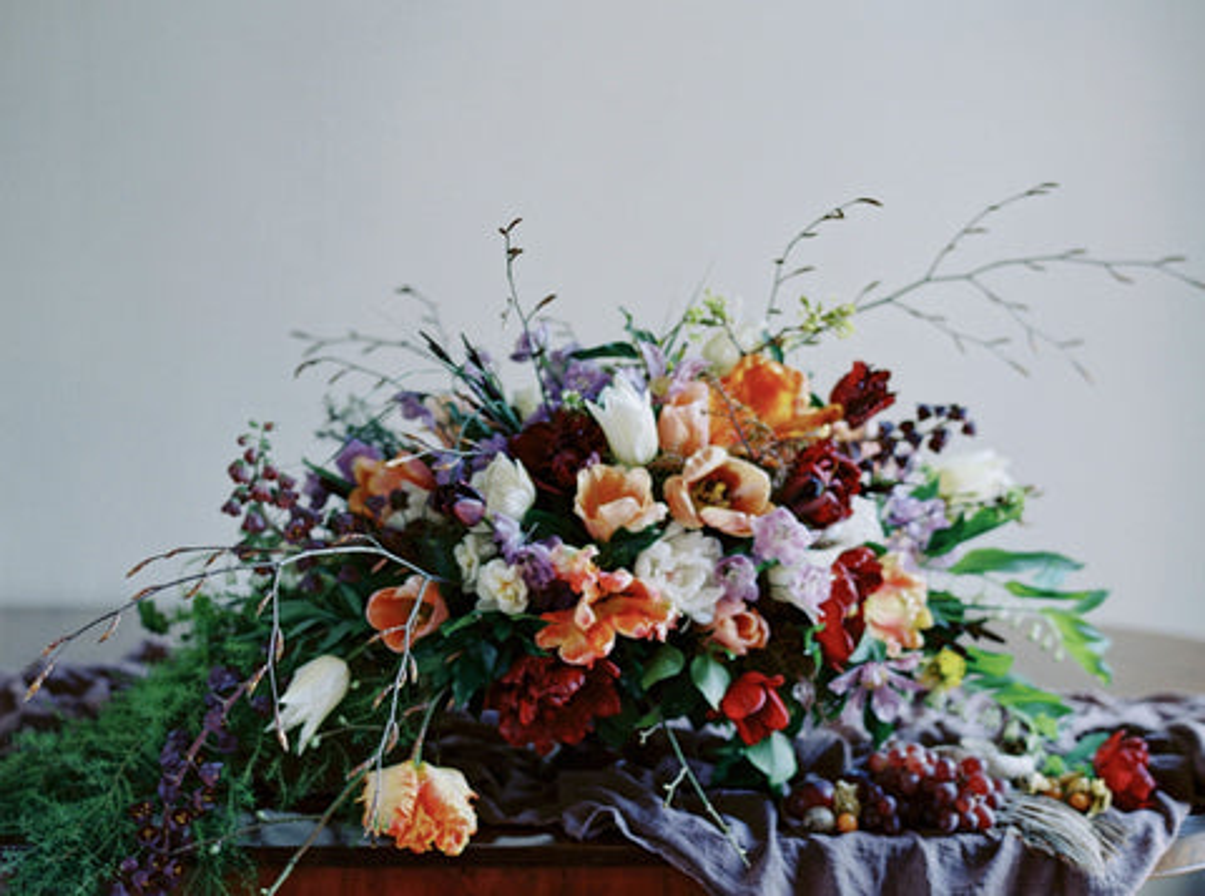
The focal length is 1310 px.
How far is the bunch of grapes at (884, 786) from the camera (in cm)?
111.2
